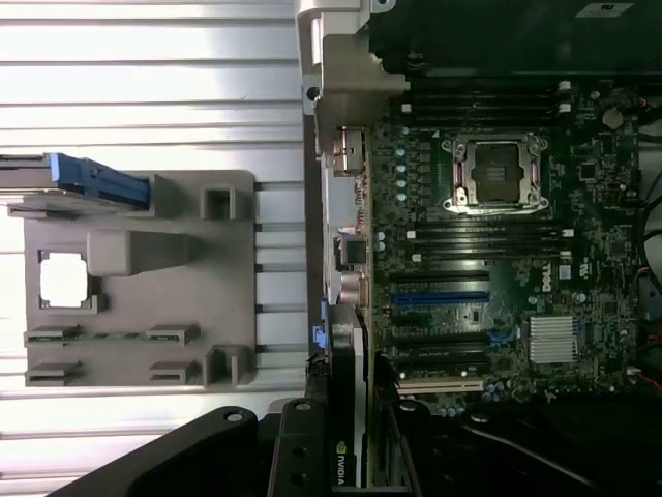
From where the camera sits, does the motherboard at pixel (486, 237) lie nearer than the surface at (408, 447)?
no
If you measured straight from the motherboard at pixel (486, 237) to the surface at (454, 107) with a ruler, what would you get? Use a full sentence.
The distance of the motherboard at pixel (486, 237) from the surface at (454, 107) is about 12.6 centimeters.
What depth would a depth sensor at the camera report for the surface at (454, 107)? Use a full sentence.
In camera coordinates, the surface at (454, 107) has a depth of 37.9 centimeters.
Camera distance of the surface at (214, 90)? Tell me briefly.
The scene depth at the surface at (214, 90) is 39.4 centimeters.
